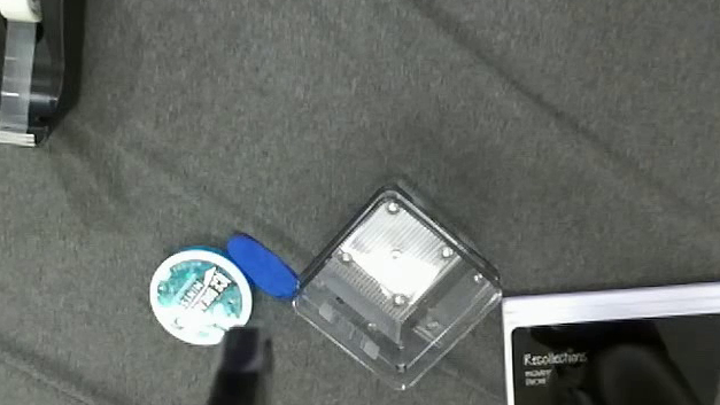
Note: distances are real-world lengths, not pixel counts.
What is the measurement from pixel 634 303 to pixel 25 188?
1.527 feet

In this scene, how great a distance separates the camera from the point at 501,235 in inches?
24.62

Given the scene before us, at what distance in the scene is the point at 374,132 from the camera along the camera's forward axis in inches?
23.86

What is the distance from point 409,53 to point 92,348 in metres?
0.346

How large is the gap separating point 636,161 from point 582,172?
0.037 metres

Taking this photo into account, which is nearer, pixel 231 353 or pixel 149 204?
pixel 231 353

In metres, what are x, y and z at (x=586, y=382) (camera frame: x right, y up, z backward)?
(0.176, -0.140, -0.648)

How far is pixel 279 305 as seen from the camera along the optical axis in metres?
0.653

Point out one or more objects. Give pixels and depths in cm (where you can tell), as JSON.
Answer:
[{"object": "flat round teal-and-white tin", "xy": [200, 294], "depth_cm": 62.9}, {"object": "black-and-white box", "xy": [640, 304], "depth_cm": 62.8}, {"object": "square clear container", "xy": [397, 273]}]

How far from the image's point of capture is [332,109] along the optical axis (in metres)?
0.603

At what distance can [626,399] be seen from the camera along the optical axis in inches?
23.20

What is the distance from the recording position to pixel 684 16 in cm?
56.8

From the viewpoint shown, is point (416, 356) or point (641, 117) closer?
point (641, 117)

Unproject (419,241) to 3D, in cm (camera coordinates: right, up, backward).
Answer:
(4.4, -3.0, -62.7)

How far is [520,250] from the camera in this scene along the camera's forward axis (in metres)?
0.628

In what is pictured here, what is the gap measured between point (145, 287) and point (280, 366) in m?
0.124

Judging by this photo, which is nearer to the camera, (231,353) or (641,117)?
(231,353)

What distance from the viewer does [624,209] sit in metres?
0.613
